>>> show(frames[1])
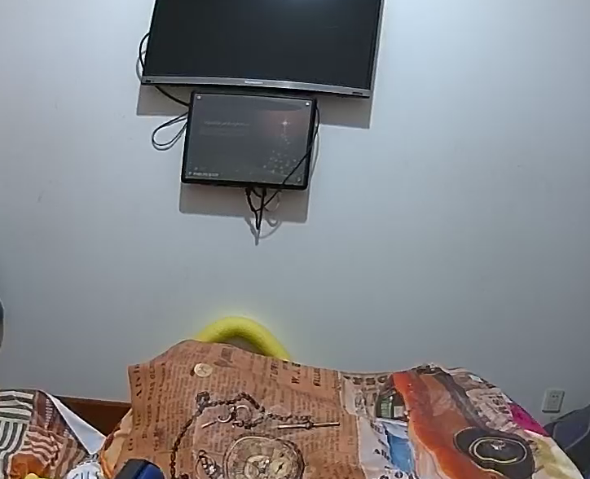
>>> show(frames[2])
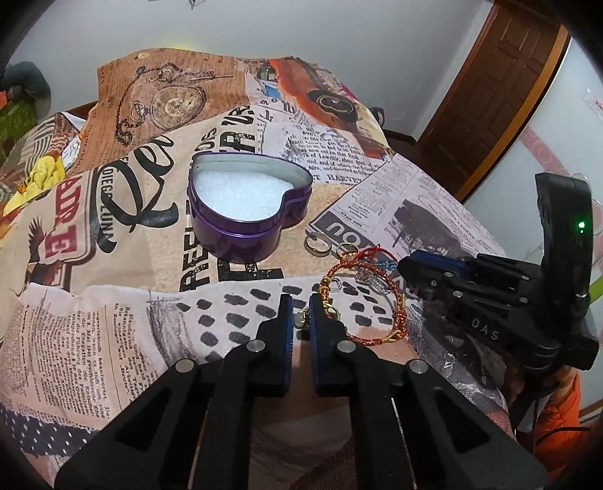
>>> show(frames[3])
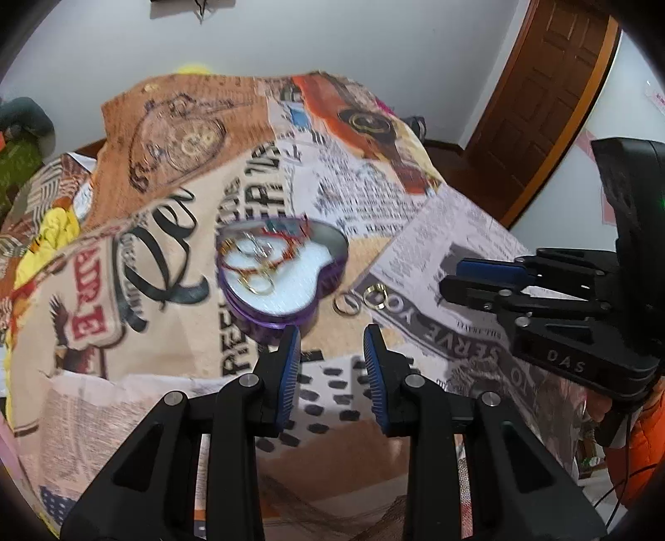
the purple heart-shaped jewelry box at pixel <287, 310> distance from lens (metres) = 0.14
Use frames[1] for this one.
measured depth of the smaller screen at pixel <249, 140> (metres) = 1.52
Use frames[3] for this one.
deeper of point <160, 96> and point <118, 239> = point <160, 96>
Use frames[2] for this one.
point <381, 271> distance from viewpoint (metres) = 0.17
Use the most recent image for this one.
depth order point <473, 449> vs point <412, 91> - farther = point <412, 91>
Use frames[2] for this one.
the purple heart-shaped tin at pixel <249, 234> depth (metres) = 0.13
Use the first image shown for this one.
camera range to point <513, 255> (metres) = 1.65
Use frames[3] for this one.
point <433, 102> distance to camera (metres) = 1.47
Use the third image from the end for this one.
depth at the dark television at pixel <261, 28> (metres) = 1.49
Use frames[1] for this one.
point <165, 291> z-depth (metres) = 1.62
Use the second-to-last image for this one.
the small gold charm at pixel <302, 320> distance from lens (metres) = 0.12
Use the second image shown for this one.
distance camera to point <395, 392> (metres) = 0.06
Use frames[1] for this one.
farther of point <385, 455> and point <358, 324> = point <358, 324>
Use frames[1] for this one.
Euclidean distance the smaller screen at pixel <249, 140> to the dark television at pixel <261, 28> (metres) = 0.37
